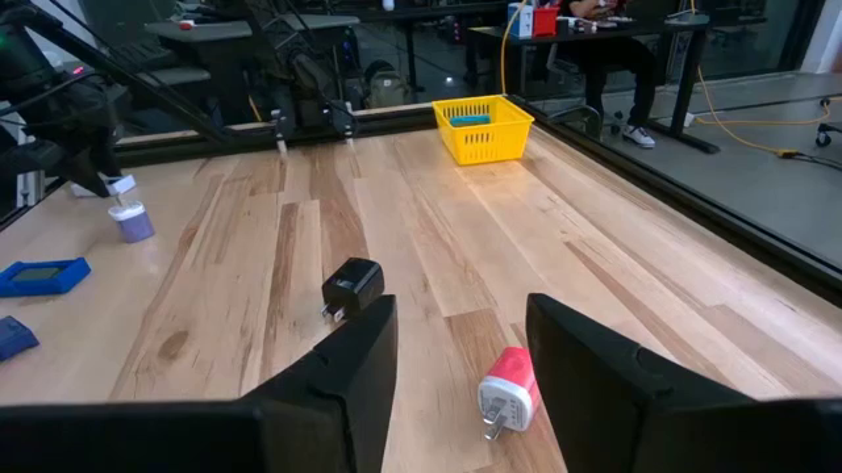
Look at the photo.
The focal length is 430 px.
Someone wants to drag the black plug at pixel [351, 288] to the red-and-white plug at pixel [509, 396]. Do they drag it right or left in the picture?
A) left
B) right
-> B
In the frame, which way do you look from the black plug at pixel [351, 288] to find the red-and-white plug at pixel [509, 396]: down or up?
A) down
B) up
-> A
